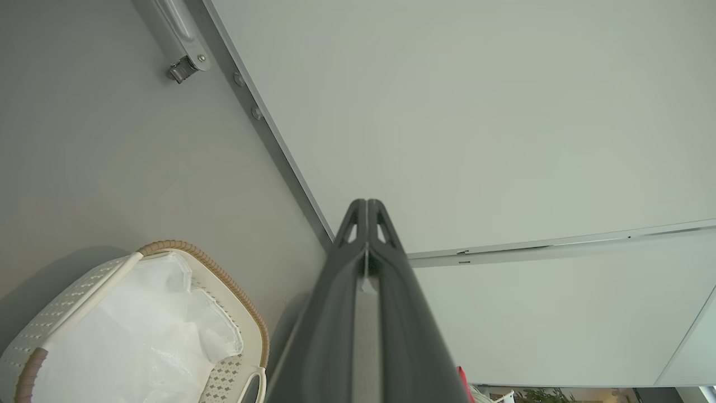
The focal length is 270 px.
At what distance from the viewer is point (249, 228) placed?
2.325 feet

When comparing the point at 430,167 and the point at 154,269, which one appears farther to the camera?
the point at 430,167

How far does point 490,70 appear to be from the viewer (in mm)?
573

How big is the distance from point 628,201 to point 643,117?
0.692 feet

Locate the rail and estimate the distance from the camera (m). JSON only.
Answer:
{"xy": [559, 241], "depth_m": 0.754}

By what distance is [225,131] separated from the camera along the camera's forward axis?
0.703 meters

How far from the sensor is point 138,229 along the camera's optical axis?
46.6 centimetres

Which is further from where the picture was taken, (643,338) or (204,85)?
(643,338)

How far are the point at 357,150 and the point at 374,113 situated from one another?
0.352 feet

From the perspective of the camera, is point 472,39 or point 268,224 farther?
point 268,224

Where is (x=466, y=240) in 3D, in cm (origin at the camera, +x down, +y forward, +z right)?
(8.4, 83.0, 33.0)

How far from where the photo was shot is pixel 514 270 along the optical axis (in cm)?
83.6

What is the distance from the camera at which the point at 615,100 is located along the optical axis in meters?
0.535

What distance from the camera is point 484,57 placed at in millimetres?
562

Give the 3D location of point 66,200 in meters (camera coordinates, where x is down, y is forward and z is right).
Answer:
(-0.019, 0.380, -0.429)

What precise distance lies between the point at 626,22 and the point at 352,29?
0.526 metres

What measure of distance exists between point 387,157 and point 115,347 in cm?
65.4

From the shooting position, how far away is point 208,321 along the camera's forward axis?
46.3cm
